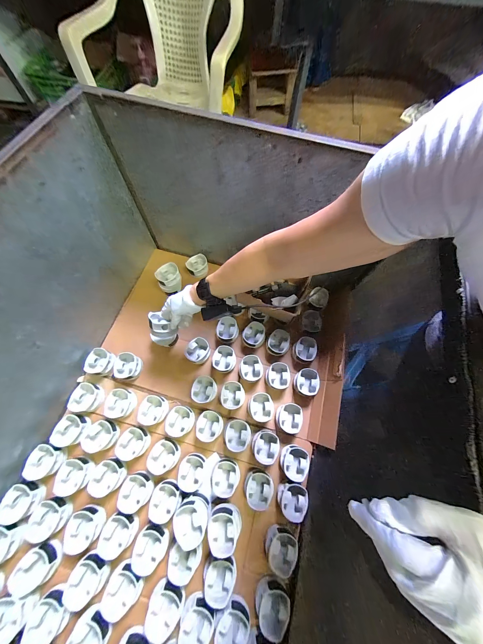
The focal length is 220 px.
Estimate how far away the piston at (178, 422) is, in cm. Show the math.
Endpoints: (178, 405), (178, 439)
Physical size ≈ 9.6 cm
Apparent size = 439 − 405 = 34 px
Distance = focal length × physical size / apparent size = 220 × 9.6 / 34 = 62.1 cm
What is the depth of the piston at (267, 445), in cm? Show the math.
Endpoints: (265, 430), (265, 466)
Physical size ≈ 10.1 cm
Apparent size = 466 − 430 = 36 px
Distance = focal length × physical size / apparent size = 220 × 10.1 / 36 = 61.7 cm
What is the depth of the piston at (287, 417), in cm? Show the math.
Endpoints: (289, 402), (289, 435)
Physical size ≈ 9.3 cm
Apparent size = 435 − 402 = 33 px
Distance = focal length × physical size / apparent size = 220 × 9.3 / 33 = 62.0 cm
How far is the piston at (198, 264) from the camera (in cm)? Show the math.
Endpoints: (199, 253), (199, 278)
Physical size ≈ 9.1 cm
Apparent size = 278 − 253 = 25 px
Distance = focal length × physical size / apparent size = 220 × 9.1 / 25 = 80.1 cm
